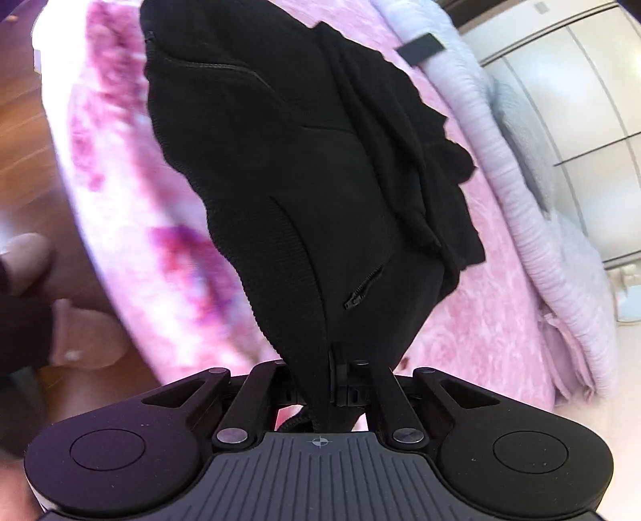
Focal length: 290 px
**Question:** Along the viewing direction, how far away is the spot at pixel x=440, y=423? Reply in plain English.
**Answer:** Estimated at 64 millimeters.

**Question:** Is the spot at pixel x=387, y=483 nearer to the camera than the spot at pixel x=492, y=79, or the other way round? Reply in plain English.
**Answer:** It's the spot at pixel x=387, y=483.

**Question:** Tell me the distance from the viewpoint to the spot at pixel x=534, y=249. Reply in plain English.
**Answer:** It's roughly 721 millimeters from the lens.

**Question:** I want to know how far the spot at pixel x=440, y=423 is from the spot at pixel x=273, y=461. Reply in plain English.
**Answer:** approx 44 millimeters

**Question:** what is distance of the spot at pixel x=273, y=461 to the camera
Reply in plain English.
**Answer:** Somewhere near 48 millimeters.

**Question:** What's the distance to the spot at pixel x=416, y=158 from the camera position? Reply in plain English.
**Answer:** Looks like 418 millimeters.

**Question:** So how far away from us is the spot at pixel x=562, y=295 in this picture? Reply in plain English.
**Answer:** The spot at pixel x=562, y=295 sits about 703 millimeters away.

